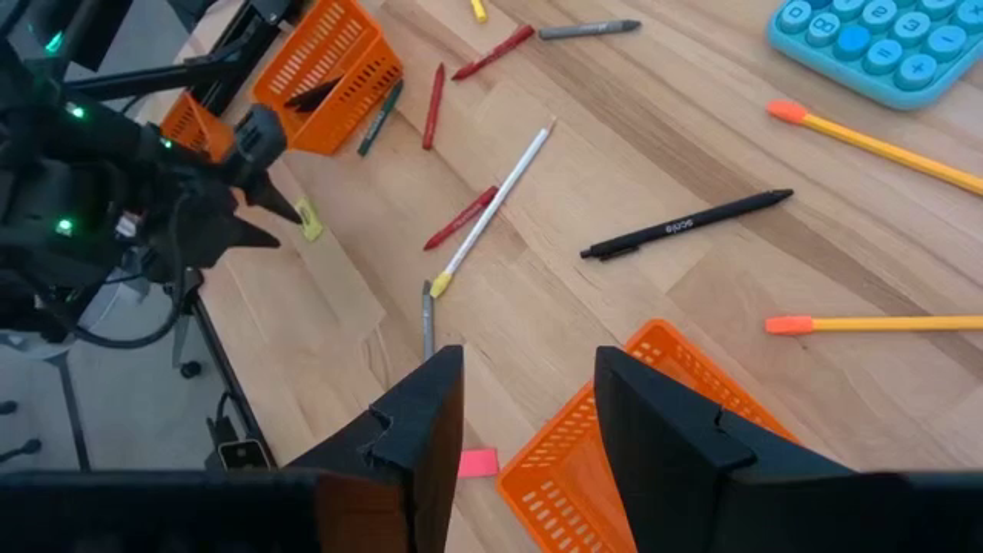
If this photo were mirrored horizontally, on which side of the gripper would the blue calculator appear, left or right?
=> left
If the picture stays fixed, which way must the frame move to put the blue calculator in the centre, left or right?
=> right
